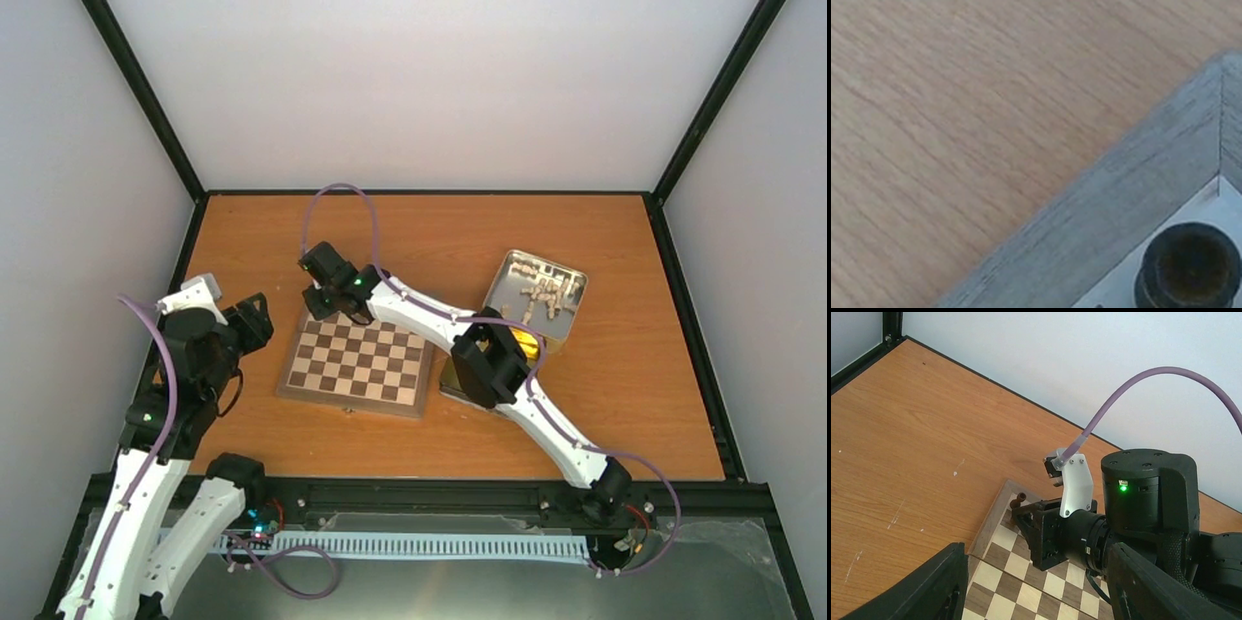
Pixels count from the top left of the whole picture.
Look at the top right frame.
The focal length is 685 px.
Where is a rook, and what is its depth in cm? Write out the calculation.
Position in the image: (1188, 279)
Edge pixels: (1141, 266), (1235, 295)
Size in the image = √((1235 − 1141)² + (295 − 266)²) = 98 px
Physical size ≈ 1.3 cm
Depth = focal length × physical size / size in the image = 685 × 1.3 / 98 = 9.1 cm
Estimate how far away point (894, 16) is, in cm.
17.5
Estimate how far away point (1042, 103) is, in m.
0.16
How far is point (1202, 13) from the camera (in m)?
0.16
